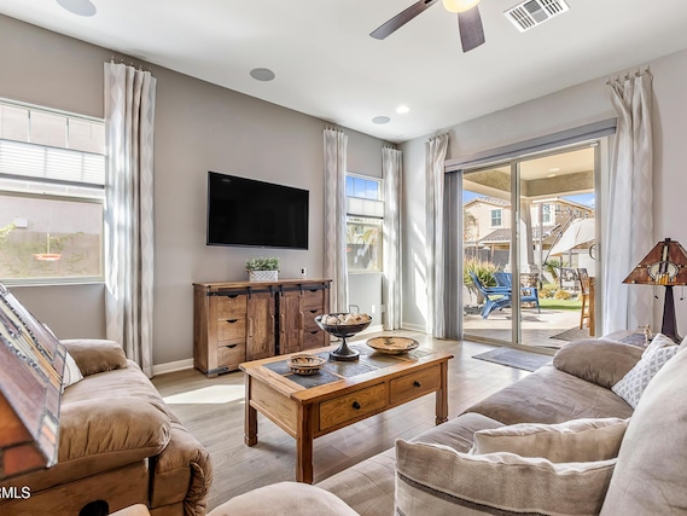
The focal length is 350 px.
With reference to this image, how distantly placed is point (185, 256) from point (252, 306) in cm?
85

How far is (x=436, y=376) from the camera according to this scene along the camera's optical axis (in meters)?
2.23

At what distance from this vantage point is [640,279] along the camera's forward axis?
2261 millimetres

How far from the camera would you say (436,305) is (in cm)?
499

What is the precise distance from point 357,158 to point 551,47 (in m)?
2.60

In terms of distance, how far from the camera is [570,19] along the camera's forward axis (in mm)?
2743

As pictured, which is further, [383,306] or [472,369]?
[383,306]

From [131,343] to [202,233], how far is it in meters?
1.23

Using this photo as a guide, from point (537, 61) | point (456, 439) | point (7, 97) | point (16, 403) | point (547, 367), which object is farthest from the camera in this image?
point (537, 61)

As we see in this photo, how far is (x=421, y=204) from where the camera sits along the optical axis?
5283 millimetres

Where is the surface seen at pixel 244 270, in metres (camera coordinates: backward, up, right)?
(-3.90, -0.14, -1.13)

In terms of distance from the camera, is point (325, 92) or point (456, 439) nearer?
point (456, 439)

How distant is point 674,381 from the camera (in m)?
0.63

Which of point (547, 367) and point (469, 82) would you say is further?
point (469, 82)

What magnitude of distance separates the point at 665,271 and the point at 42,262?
177 inches

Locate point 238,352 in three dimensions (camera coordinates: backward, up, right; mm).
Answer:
(-3371, -922, -1035)

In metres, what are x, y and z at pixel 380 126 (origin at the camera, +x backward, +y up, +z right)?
(-4.89, 1.84, 0.51)

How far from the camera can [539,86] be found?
3831mm

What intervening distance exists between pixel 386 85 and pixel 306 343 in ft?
9.62

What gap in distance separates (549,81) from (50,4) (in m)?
4.48

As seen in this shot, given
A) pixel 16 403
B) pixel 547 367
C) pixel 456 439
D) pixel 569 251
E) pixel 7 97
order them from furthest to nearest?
1. pixel 569 251
2. pixel 7 97
3. pixel 547 367
4. pixel 456 439
5. pixel 16 403

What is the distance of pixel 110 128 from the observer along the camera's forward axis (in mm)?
2953

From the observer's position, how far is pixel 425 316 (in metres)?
5.26
